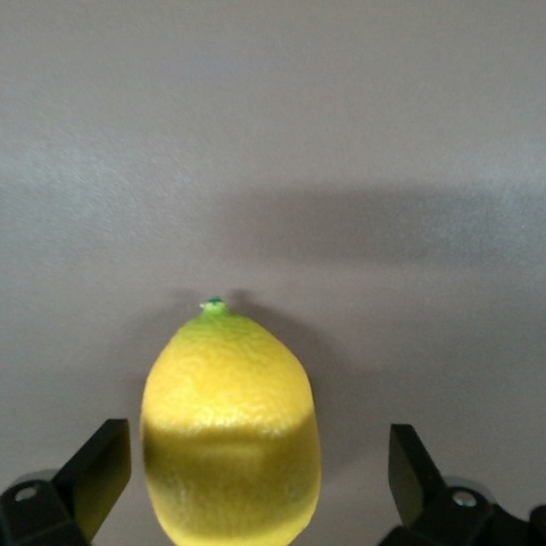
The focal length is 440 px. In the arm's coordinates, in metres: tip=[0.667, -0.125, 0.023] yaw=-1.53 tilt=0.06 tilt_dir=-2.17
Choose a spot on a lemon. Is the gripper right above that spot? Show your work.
Lemon: pixel (230, 425)
Going straight down, the gripper lands at: (260, 444)
Offset right in the image ≈ -0.007 m
Offset up in the image ≈ 0.023 m
Image right, in the arm's axes = (cos(yaw), sin(yaw)) = (cos(-1.53), sin(-1.53)) = (0.041, -0.999)
Image up, in the arm's axes = (-sin(yaw), cos(yaw)) = (0.999, 0.041)
Move = offset right * image right + offset up * image up = -0.007 * (0.041, -0.999) + 0.023 * (0.999, 0.041) = (0.023, 0.008) m
Target = tip + move = (0.667, -0.125) + (0.023, 0.008) = (0.690, -0.117) m
Length of the move = sqrt(0.023^2 + 0.008^2) = 0.024 m
Lined up (within 0.02 m)? 0.024 >= 0.02, so no
